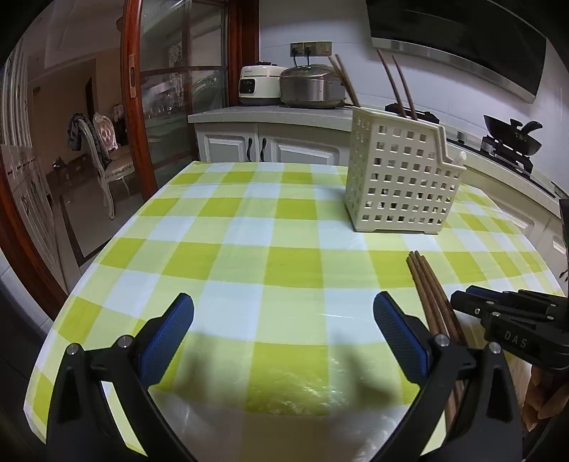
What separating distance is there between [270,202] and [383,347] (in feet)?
0.828

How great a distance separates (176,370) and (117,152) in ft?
9.303

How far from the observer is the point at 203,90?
1.043m

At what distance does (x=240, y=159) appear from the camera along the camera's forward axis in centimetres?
87.5

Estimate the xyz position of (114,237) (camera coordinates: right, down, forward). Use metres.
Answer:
(-0.255, 0.005, 0.260)

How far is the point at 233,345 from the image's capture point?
15.3cm

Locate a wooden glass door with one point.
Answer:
(142, 106)

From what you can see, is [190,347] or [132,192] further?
[132,192]

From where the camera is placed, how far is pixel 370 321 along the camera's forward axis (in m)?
0.168

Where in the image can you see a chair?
(103, 142)

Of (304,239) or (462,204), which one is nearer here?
(304,239)

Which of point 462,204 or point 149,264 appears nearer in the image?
point 149,264

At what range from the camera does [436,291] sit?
184 mm

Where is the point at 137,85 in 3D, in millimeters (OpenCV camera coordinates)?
(-658, -672, 650)

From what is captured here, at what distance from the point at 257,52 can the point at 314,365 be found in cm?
157.0

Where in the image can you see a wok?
[512,135]

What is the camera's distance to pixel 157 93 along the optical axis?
79.2 centimetres

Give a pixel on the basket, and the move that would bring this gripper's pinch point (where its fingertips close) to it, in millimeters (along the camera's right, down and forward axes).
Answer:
[402,177], offset (136, -100, 91)

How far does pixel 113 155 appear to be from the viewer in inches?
72.79

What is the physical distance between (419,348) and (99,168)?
90.41 inches

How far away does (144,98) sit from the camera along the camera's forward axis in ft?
2.420
